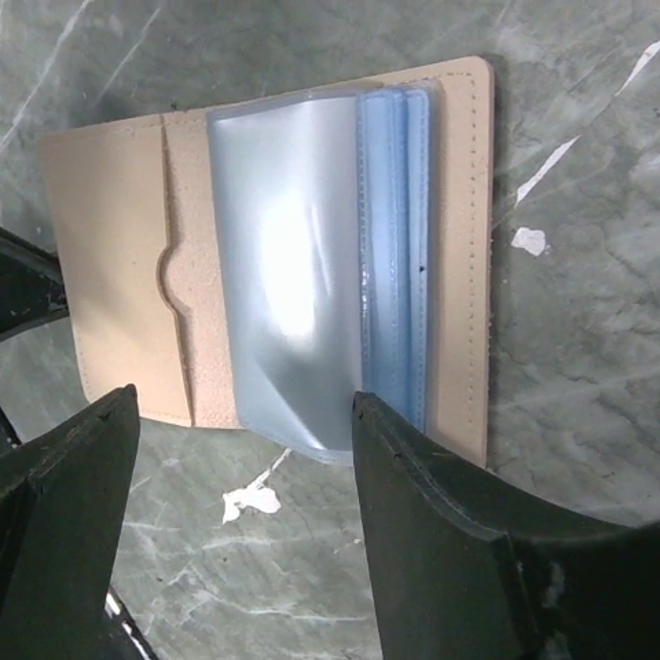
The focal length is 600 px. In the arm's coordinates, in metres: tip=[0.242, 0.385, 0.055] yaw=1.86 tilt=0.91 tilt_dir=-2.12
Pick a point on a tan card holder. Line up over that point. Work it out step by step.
Tan card holder: pixel (127, 168)
Going straight down, the gripper lands at: (297, 380)
Gap right in the picture ≈ -0.070 m
Gap up in the picture ≈ 0.058 m
Picture right, in the arm's axes = (cos(yaw), sin(yaw)) = (cos(1.86), sin(1.86)) = (-0.285, 0.958)
Picture up, in the arm's axes = (-sin(yaw), cos(yaw)) = (-0.958, -0.285)
Move = gap right × picture right + gap up × picture up = -0.070 × (-0.285, 0.958) + 0.058 × (-0.958, -0.285) = (-0.036, -0.084) m
New position = tip + move = (0.242, 0.385) + (-0.036, -0.084) = (0.206, 0.301) m
Length of the move = √((-0.036)² + (-0.084)²) = 0.091 m
Already lined up (within 0.02 m)? 0.091 ≥ 0.02, so no
